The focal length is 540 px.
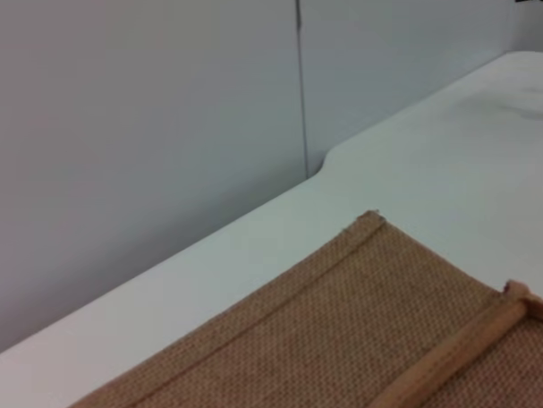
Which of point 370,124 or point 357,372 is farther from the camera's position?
point 370,124

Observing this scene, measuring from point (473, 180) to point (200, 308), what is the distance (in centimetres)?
24.2

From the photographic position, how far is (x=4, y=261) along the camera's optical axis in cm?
31.6

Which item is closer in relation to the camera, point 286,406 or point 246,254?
point 286,406

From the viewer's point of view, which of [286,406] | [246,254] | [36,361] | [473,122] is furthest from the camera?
[473,122]

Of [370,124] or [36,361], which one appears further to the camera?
[370,124]

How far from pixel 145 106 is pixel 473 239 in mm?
231

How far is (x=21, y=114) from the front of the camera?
0.967 feet

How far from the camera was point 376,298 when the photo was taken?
0.29 metres

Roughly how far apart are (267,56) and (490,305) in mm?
236

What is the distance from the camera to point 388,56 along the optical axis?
1.727ft

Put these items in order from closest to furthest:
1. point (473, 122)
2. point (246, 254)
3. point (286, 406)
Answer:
1. point (286, 406)
2. point (246, 254)
3. point (473, 122)

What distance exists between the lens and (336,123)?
496 millimetres

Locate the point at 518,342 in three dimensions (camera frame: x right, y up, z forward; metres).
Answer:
(0.122, -0.068, 0.272)

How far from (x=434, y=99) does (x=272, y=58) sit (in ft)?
0.83

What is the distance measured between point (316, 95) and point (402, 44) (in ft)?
0.43

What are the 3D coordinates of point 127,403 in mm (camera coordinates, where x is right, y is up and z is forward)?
(-67, -93, 256)

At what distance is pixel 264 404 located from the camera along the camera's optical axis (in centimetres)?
24.7

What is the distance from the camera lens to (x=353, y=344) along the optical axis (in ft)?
0.89

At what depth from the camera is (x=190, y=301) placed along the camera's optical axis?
0.34 metres

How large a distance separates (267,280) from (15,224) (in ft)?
0.49

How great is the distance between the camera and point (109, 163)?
341 millimetres

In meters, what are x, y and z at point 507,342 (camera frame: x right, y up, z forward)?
(0.117, -0.069, 0.272)
